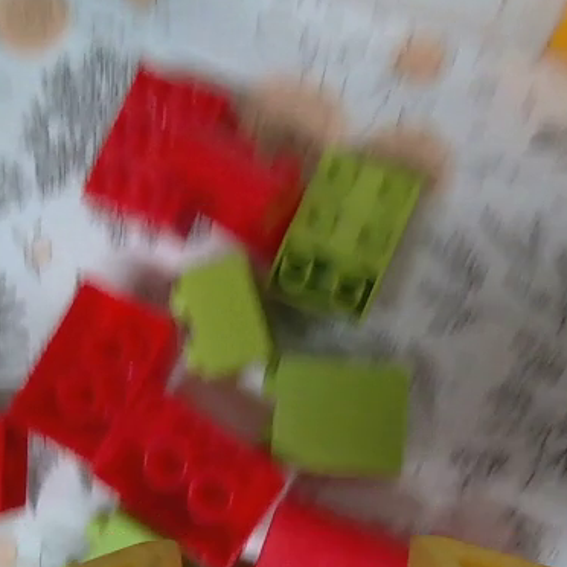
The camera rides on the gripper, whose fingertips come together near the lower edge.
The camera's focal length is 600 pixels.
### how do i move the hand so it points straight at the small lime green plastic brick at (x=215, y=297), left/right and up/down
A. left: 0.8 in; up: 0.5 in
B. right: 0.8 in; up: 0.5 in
A. left: 0.8 in; up: 0.5 in

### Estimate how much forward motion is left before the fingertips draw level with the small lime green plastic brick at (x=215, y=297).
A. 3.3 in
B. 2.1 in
A. 3.3 in

